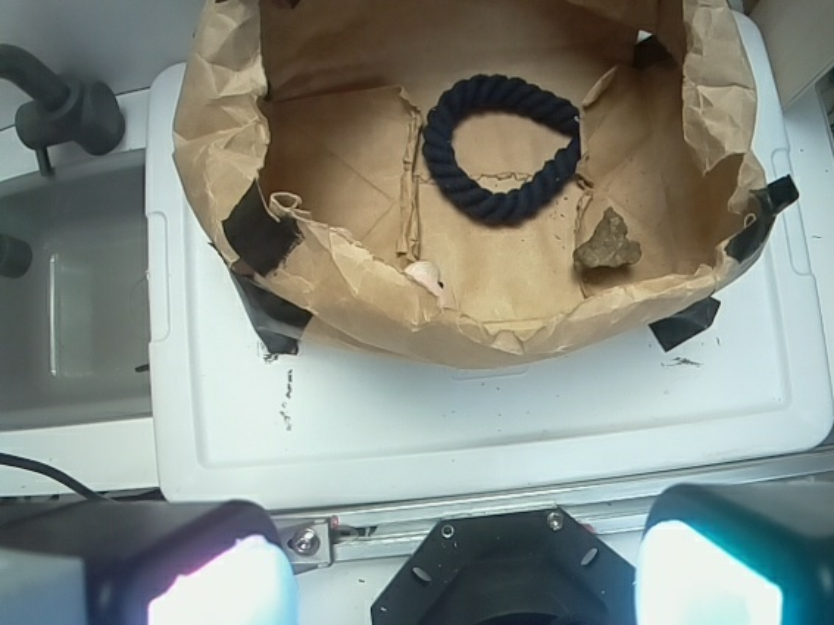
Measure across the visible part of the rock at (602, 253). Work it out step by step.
True size ≈ 3.2 cm
Opposite edges: (585, 271), (627, 229)
Apparent size = √((627 − 585)² + (271 − 229)²) = 59 px
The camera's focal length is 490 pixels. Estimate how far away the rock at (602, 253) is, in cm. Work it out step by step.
Depth = focal length × true size / apparent size = 490 × 3.2 / 59 = 26.6 cm
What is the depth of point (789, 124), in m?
0.29
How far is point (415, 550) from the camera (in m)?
0.27
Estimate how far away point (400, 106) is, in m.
0.29
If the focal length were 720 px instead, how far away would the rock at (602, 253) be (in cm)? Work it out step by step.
Depth = focal length × true size / apparent size = 720 × 3.2 / 59 = 39.1 cm
